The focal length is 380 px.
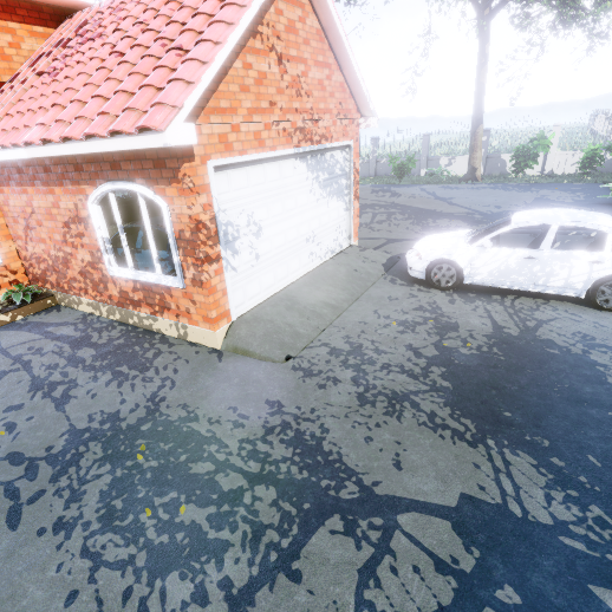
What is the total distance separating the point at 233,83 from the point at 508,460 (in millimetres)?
6044

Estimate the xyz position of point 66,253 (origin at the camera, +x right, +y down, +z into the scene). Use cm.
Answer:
(-490, -106, 754)

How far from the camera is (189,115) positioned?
5064 mm

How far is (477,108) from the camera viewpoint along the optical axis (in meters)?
20.3

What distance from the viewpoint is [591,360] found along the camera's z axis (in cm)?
547

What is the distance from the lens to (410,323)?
6.80 m

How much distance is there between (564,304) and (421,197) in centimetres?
1228

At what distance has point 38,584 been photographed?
9.48 ft

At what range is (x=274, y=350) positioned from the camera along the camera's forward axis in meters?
5.99

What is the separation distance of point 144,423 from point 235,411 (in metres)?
1.16

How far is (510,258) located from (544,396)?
324cm

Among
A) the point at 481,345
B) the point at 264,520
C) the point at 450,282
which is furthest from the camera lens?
the point at 450,282

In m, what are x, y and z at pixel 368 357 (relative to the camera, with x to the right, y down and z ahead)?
(0.94, 0.80, 5.83)

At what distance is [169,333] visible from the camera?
682 cm

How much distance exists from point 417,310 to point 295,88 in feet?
15.2

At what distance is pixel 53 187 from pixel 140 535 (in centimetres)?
641

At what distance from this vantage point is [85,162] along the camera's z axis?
6129mm

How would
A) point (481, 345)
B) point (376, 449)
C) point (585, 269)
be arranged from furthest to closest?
point (585, 269)
point (481, 345)
point (376, 449)

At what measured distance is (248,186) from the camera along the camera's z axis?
21.3 ft

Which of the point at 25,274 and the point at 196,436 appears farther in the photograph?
the point at 25,274

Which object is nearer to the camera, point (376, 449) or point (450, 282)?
point (376, 449)

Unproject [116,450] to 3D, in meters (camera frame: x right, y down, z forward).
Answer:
(-2.23, 1.70, 4.23)
